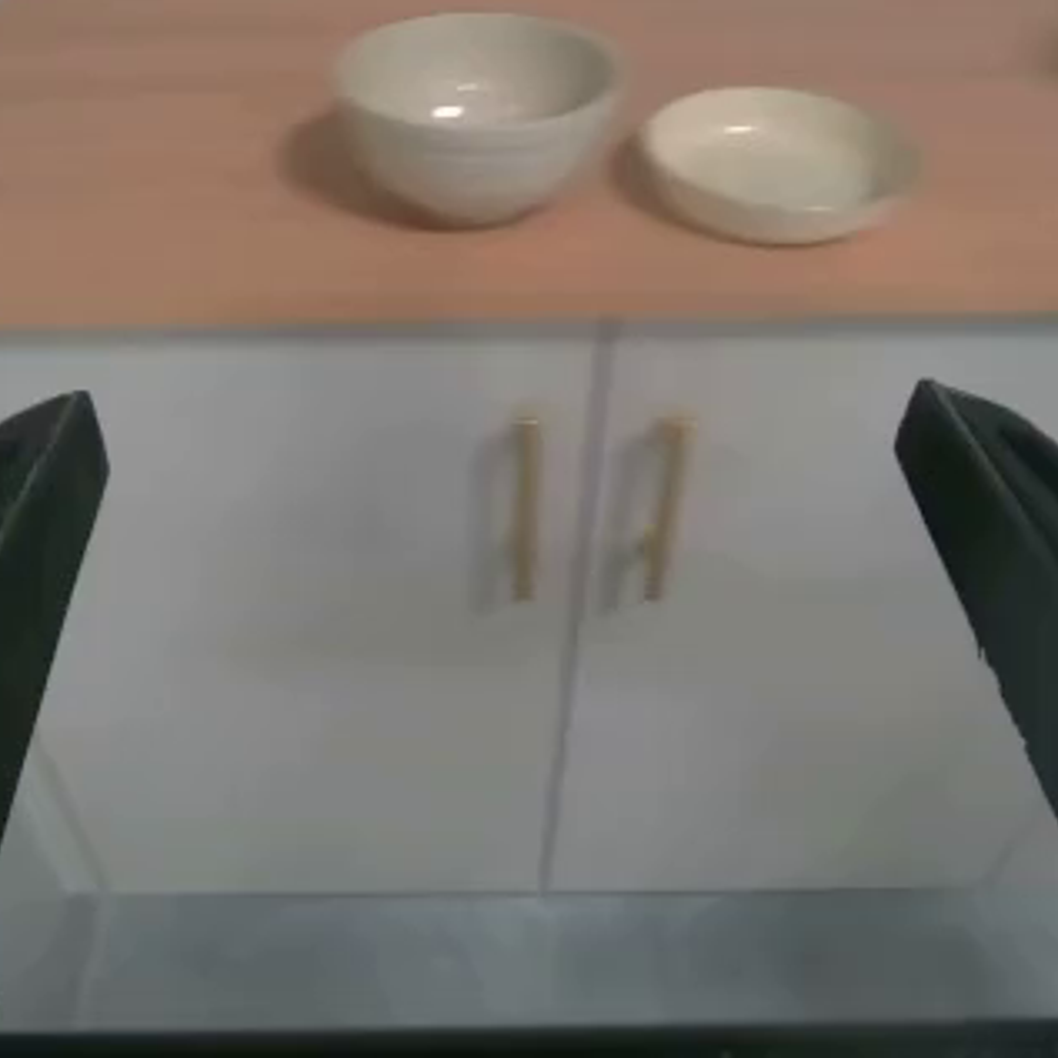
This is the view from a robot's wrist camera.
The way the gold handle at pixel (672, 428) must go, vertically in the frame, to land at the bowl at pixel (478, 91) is up.
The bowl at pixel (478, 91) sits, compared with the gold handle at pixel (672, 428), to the left in the photo.
